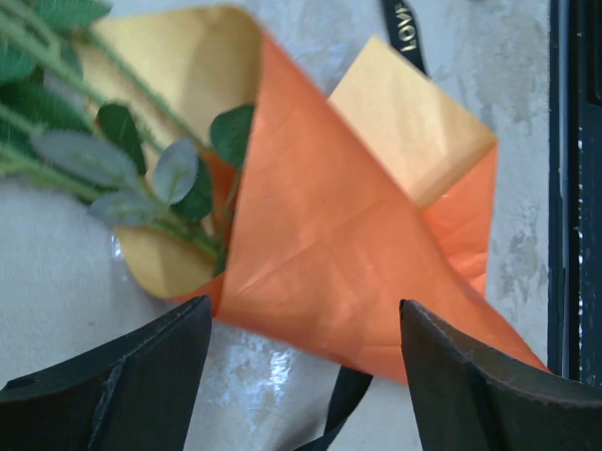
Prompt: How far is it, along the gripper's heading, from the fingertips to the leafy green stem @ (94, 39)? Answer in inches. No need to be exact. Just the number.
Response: 5

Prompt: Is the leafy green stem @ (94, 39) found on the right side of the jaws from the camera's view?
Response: no

